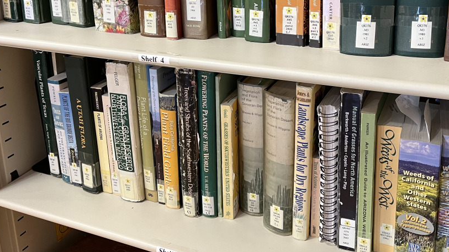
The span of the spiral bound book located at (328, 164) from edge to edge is 28 millimeters.
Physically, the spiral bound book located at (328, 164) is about 243 millimeters in length.
